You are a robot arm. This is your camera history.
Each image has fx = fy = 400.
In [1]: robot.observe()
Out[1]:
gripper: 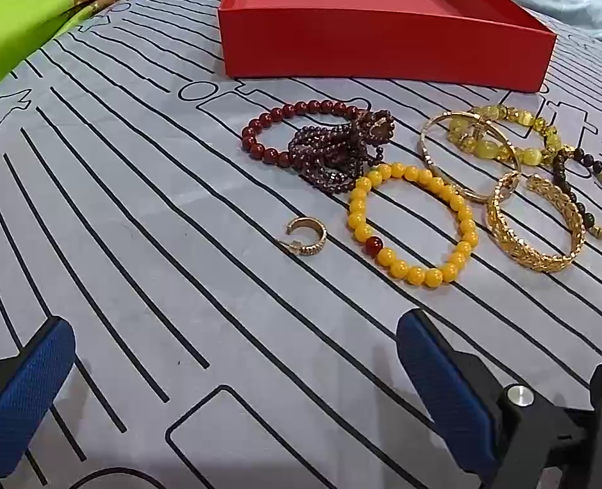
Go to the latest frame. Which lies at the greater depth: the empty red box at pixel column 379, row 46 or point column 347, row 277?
The empty red box at pixel column 379, row 46.
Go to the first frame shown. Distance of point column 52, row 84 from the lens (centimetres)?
24.1 cm.
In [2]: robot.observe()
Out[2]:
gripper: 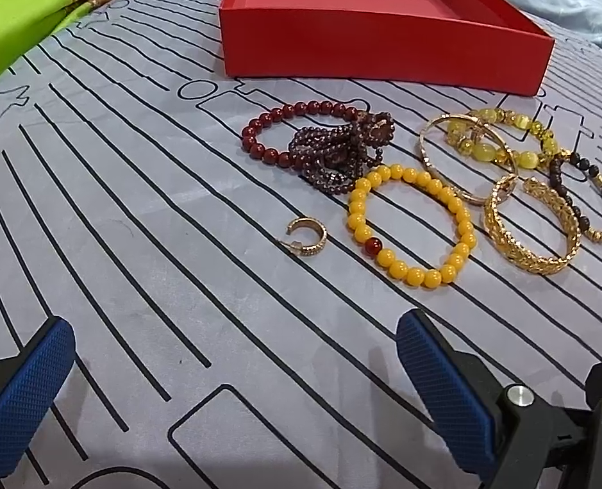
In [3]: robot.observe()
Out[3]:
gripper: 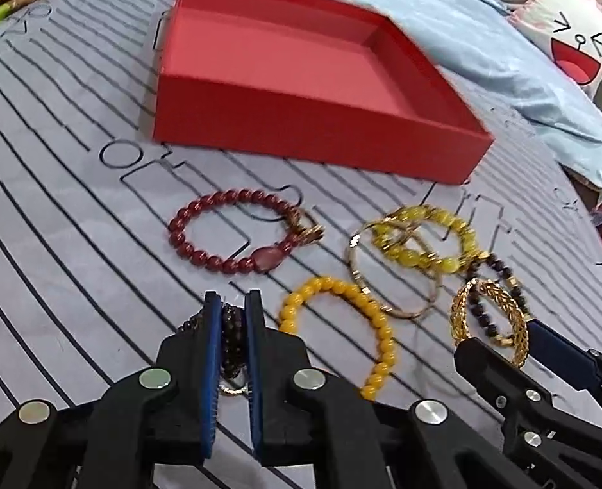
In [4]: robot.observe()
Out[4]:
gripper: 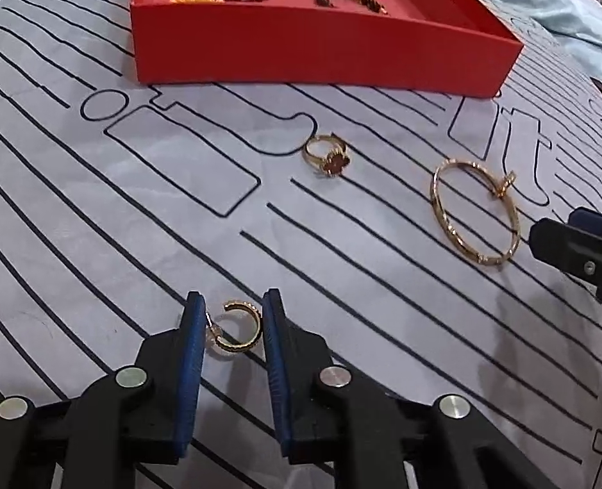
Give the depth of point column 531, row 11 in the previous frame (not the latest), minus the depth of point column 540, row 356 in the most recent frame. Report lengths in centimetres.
77.7 cm.
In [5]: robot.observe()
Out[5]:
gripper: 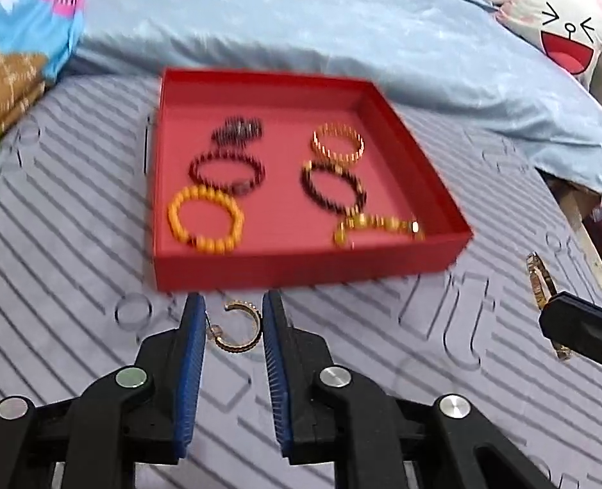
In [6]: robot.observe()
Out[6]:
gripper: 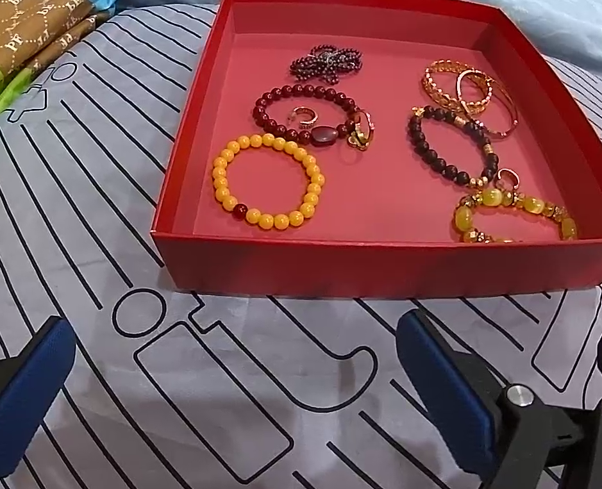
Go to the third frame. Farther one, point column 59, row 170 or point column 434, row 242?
Point column 434, row 242.
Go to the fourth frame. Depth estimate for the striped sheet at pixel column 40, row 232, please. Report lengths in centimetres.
13.4 cm.
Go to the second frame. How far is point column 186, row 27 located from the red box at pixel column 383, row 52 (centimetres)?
18.0 cm.
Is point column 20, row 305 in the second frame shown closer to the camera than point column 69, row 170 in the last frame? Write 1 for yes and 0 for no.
1
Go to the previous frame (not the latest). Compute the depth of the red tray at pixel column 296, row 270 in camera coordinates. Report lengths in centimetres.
26.9 cm.
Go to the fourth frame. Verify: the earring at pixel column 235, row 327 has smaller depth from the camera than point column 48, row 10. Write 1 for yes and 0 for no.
1
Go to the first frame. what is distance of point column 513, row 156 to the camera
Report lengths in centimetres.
20.0 cm.
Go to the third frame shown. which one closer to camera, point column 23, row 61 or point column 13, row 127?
Point column 13, row 127.
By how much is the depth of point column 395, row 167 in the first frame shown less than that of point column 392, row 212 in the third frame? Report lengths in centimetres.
6.9 cm.
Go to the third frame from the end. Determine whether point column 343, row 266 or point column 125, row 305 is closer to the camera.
Point column 125, row 305.
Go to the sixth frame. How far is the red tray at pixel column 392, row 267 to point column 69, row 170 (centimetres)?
19.5 cm.
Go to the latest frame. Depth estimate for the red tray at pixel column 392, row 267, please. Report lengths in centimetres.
15.2 cm.
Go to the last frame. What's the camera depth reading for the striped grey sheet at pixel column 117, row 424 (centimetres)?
14.3 cm.
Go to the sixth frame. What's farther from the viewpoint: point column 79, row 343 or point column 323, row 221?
Point column 323, row 221.
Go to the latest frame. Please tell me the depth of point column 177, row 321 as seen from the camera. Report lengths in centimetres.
17.0 cm.
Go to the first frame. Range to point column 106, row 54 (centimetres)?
26.9 cm.
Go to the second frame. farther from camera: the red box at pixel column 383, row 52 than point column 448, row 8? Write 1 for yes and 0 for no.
0
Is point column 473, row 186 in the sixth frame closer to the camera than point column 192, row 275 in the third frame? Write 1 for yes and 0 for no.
0
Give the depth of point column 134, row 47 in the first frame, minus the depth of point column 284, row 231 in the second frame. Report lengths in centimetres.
10.5 cm.
